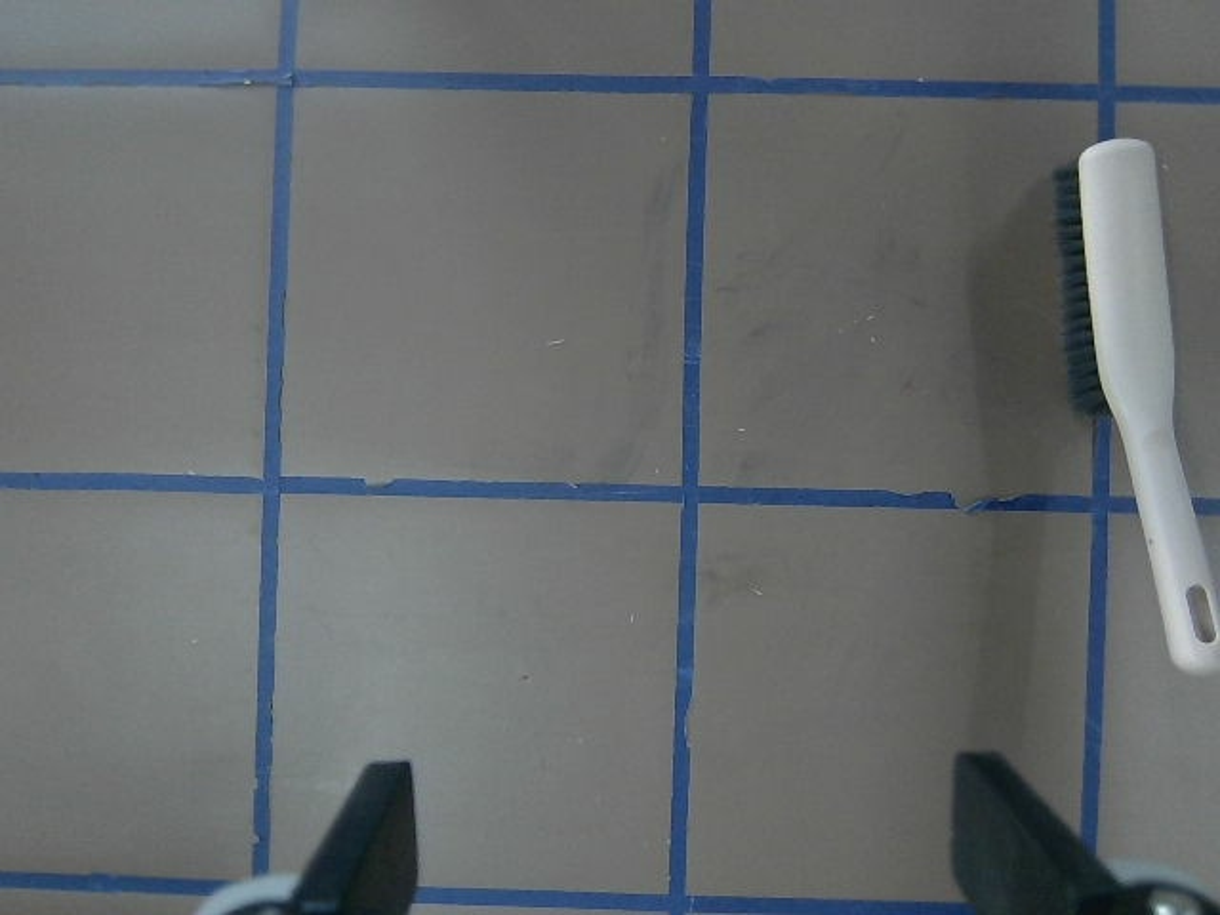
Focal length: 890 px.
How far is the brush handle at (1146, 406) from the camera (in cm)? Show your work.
Real size ≈ 27.0 cm
Endpoints: (1108, 141), (1184, 669)
Size in the image = √((1184 − 1108)² + (669 − 141)²) = 533 px
Depth = focal length × real size / size in the image = 890 × 27.0 / 533 = 45.1 cm
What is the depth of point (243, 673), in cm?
52.0
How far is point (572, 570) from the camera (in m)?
0.52
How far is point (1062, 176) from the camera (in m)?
0.51
